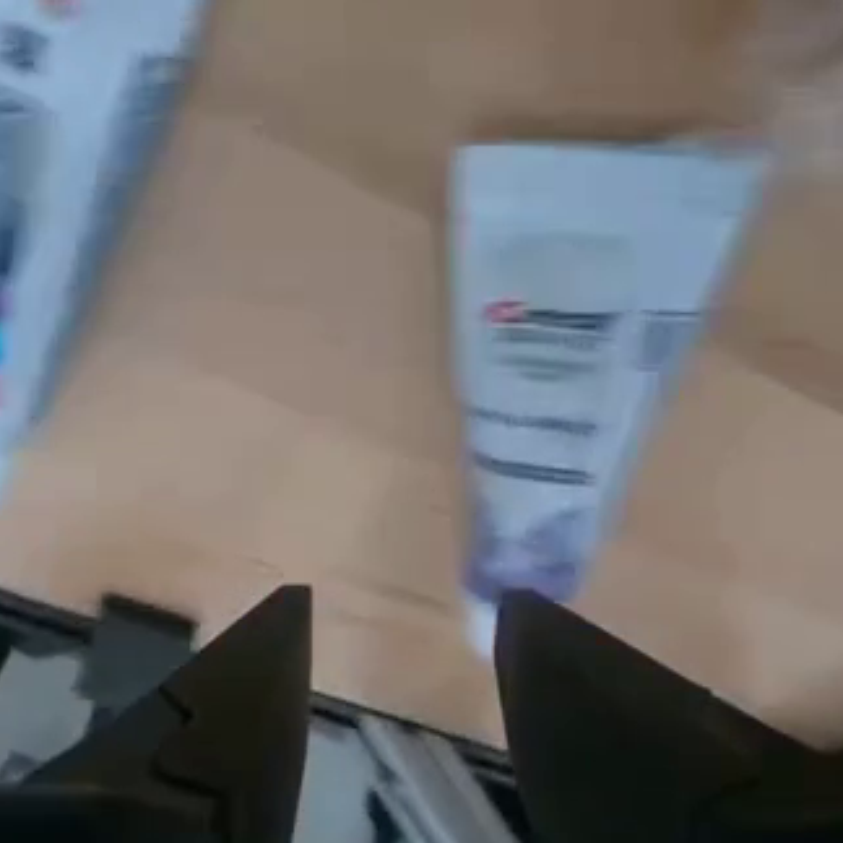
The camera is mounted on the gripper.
Question: What is the fingertip distance to the white Crest tube at pixel x=591, y=225? I need it in centimetres.
Answer: 5.7

